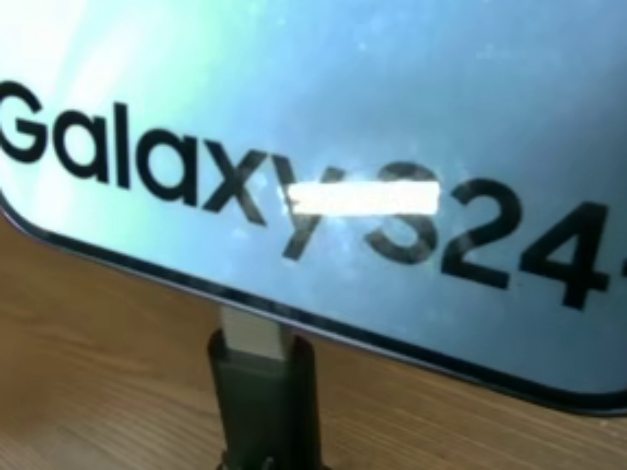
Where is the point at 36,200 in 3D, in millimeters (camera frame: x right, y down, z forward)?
(-30, -4, 75)

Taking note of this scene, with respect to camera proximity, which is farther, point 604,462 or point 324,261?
point 604,462

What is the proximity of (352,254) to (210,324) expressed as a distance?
0.468m

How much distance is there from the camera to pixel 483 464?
38.1 cm

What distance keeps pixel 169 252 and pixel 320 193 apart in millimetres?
18

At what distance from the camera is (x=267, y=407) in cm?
8.5

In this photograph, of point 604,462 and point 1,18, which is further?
point 604,462

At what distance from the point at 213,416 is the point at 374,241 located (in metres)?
0.473

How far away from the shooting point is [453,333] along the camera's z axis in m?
0.063

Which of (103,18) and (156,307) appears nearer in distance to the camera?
(103,18)

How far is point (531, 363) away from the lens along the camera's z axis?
0.201ft

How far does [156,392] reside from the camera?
55.0 cm

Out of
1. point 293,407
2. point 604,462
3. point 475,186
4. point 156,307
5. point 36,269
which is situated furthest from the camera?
point 36,269

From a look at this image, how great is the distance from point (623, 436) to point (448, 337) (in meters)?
0.320

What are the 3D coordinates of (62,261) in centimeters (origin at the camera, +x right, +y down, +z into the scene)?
(-23.2, 2.4, 64.9)

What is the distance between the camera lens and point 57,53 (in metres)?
0.067

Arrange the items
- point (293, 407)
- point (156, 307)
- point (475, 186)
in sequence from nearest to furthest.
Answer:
point (475, 186) → point (293, 407) → point (156, 307)

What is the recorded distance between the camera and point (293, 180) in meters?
0.064

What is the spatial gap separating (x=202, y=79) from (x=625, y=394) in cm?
4.6

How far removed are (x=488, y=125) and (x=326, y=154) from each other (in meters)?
0.014

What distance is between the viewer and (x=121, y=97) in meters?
0.067

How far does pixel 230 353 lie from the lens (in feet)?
0.278

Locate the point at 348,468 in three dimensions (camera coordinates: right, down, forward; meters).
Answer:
(0.021, 0.143, 0.433)
